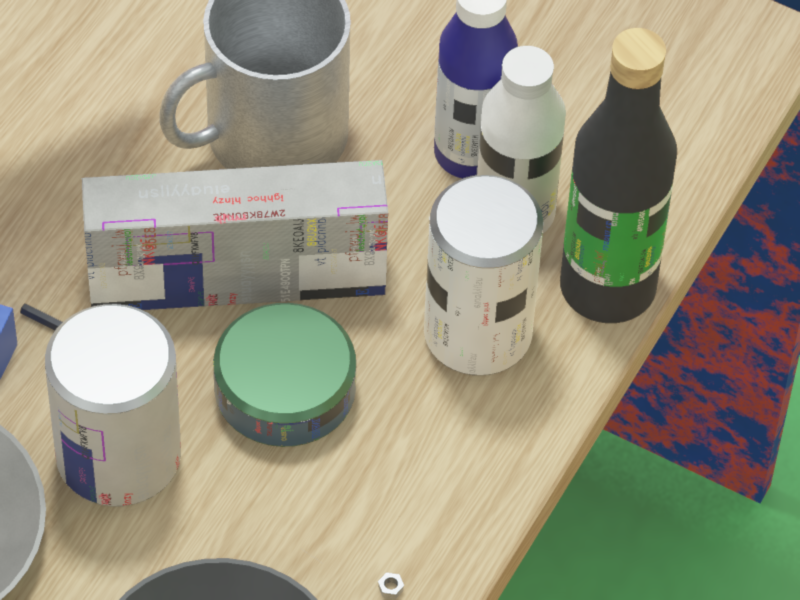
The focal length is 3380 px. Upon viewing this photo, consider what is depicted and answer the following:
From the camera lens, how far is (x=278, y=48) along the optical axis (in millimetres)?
2137

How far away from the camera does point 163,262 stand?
2019mm

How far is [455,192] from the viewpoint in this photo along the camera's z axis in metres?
1.964

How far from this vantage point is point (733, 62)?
2.179 meters

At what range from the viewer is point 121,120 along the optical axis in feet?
7.024

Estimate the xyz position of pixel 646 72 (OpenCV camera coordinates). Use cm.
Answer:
(13.7, -12.7, 188.2)

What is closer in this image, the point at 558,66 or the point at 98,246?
the point at 98,246

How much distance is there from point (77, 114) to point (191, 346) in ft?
0.629

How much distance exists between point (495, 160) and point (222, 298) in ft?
0.611

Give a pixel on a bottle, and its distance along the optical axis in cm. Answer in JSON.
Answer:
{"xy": [468, 79], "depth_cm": 203.8}

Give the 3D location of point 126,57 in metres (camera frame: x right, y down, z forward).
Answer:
(-0.176, -0.156, 2.169)

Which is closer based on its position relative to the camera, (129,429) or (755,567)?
(129,429)

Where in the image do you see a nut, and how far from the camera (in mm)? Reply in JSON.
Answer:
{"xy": [390, 579], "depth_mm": 1954}

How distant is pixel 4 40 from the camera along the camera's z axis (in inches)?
85.63

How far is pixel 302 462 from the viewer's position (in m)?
2.001

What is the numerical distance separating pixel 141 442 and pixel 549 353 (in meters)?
0.272

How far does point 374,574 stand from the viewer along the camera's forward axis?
1960 millimetres

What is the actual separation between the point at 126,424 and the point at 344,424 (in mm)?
165

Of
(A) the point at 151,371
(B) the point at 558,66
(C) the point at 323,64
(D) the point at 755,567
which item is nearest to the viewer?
(A) the point at 151,371
